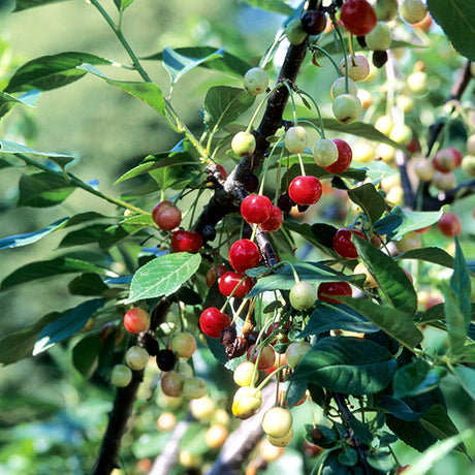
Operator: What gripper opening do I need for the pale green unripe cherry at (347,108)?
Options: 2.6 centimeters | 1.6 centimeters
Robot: 1.6 centimeters
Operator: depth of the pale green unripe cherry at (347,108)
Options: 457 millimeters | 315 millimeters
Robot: 457 millimeters
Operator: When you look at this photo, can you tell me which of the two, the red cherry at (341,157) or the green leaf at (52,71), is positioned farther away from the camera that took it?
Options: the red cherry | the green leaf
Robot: the green leaf
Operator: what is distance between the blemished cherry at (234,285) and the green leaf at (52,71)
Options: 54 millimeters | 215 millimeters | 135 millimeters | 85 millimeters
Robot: 215 millimeters
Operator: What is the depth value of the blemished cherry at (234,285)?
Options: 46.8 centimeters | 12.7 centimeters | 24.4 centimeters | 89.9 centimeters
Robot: 46.8 centimeters
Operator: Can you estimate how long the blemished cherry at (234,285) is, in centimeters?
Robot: 1.8 centimeters
